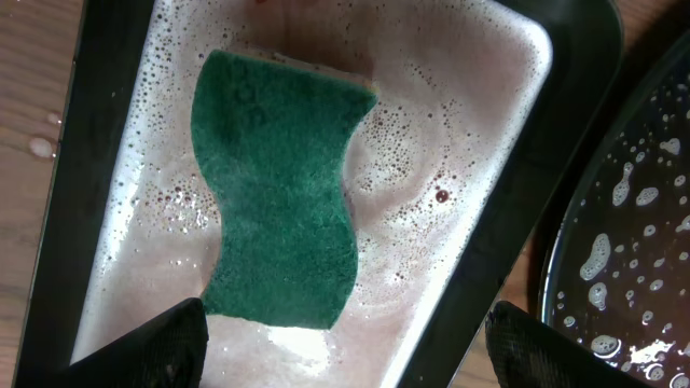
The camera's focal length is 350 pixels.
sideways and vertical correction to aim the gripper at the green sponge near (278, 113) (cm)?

left: 2.6 centimetres; up: 4.1 centimetres

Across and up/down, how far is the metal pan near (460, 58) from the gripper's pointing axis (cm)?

right: 5.6 centimetres; up: 5.7 centimetres

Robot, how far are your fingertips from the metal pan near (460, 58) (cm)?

13.6 centimetres

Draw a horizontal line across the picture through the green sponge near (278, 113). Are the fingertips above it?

no

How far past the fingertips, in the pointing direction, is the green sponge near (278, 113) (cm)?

6.5 centimetres

